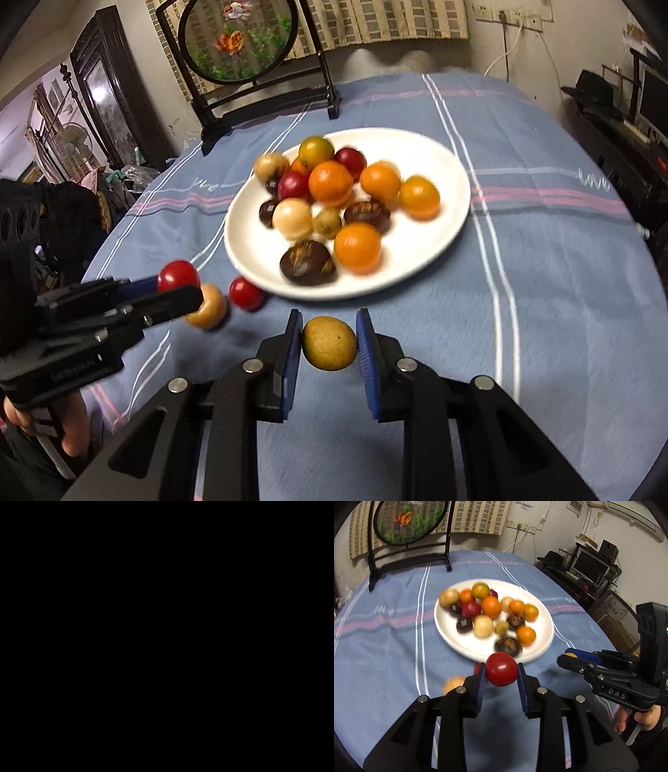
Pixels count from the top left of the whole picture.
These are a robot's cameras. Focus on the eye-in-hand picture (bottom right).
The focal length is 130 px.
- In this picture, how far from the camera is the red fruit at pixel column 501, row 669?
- 10.4 centimeters.
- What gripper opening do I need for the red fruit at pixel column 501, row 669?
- The red fruit at pixel column 501, row 669: about 2.8 centimeters.
